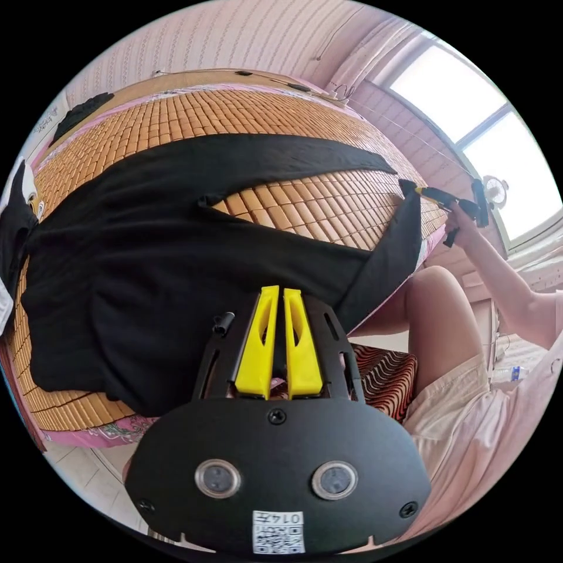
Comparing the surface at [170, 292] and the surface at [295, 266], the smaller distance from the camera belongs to the surface at [170, 292].
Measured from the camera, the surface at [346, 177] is 33 cm away.
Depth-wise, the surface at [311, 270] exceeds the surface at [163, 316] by 7 cm.
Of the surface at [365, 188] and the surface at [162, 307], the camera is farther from the surface at [365, 188].
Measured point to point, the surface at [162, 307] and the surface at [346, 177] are 44 cm apart.
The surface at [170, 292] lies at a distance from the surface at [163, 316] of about 3 cm.
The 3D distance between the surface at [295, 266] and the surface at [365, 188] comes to 32 cm.
